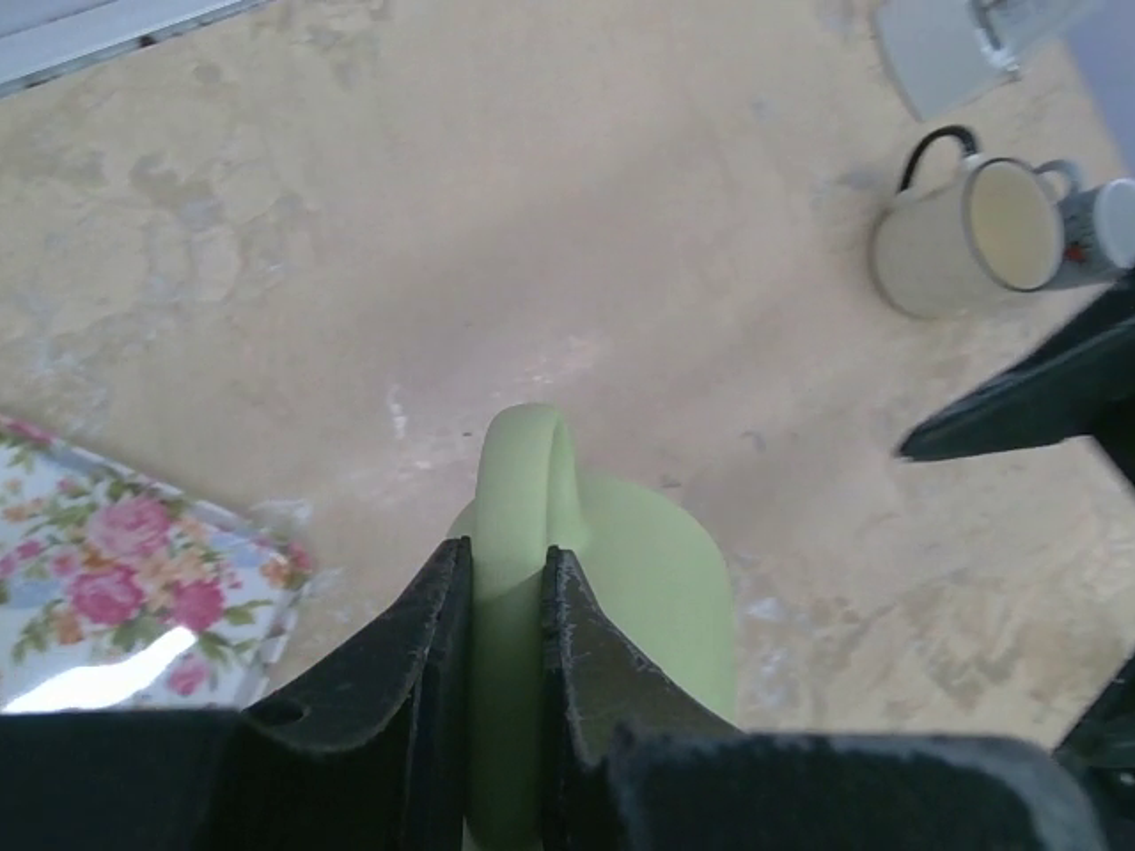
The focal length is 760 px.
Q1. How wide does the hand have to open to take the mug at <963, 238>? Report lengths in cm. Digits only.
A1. 11.6

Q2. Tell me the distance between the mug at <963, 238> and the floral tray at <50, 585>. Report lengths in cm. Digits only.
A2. 54.3

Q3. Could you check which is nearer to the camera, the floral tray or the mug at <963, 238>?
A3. floral tray

